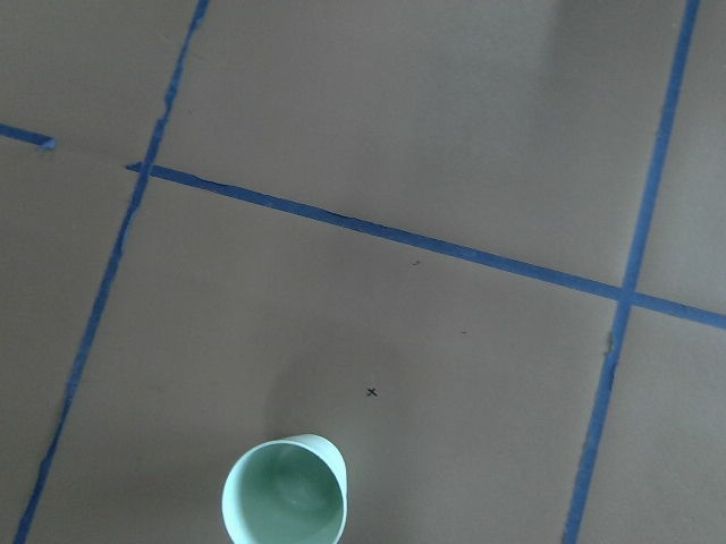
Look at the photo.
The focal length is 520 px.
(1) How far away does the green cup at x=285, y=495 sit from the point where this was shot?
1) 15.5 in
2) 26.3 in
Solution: 1)
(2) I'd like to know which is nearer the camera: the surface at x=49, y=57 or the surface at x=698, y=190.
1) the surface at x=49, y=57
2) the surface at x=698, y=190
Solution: 2)
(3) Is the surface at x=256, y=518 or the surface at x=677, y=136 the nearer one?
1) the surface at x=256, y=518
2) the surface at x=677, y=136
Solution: 1)
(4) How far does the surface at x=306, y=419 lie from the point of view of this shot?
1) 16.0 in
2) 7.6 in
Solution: 1)
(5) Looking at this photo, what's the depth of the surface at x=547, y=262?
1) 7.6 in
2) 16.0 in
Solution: 2)
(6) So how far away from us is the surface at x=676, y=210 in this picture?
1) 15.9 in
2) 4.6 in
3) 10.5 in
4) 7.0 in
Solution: 1)
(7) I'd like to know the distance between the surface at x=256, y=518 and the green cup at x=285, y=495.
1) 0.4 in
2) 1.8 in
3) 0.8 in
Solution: 2)
